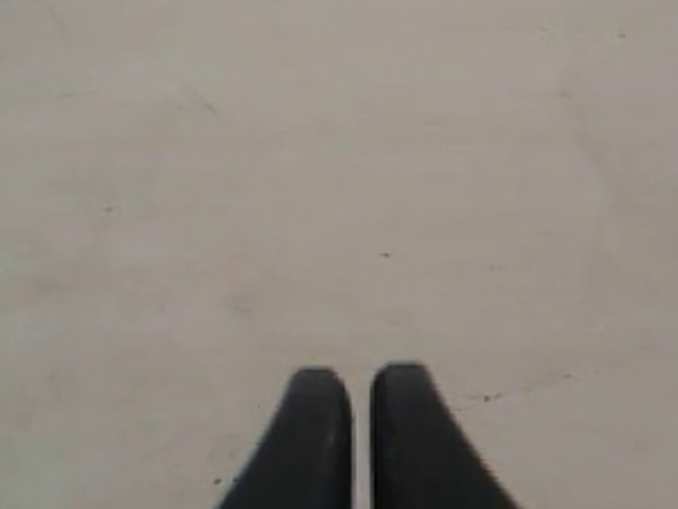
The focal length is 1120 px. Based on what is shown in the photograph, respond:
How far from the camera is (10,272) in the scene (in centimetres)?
39.9

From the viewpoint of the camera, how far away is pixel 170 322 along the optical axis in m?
0.38

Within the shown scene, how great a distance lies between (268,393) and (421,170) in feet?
0.41

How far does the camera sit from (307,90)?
0.49m

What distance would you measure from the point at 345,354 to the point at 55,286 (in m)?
0.11

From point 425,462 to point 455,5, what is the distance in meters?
0.47

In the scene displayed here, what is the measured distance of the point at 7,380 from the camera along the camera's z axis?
36.1 cm

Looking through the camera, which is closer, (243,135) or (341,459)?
(341,459)

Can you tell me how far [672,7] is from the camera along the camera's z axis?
535 millimetres

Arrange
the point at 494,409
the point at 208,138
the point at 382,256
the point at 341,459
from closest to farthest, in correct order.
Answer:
the point at 341,459 < the point at 494,409 < the point at 382,256 < the point at 208,138

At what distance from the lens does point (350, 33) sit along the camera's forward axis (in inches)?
20.65

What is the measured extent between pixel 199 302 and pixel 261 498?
298 mm

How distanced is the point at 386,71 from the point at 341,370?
0.18 m

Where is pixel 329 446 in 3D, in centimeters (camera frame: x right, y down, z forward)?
(-0.1, 1.6, 9.9)

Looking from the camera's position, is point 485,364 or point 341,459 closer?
point 341,459

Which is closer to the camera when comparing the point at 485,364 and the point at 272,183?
the point at 485,364

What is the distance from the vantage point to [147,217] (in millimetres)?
421

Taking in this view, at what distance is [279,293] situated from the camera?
1.271 feet

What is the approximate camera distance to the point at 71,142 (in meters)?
0.46

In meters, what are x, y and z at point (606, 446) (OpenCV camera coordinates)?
(0.078, 0.055, 0.335)

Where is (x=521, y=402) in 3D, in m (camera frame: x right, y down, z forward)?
(0.056, 0.045, 0.347)

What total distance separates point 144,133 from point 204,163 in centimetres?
3.4

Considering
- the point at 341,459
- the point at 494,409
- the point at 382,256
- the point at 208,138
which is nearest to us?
the point at 341,459
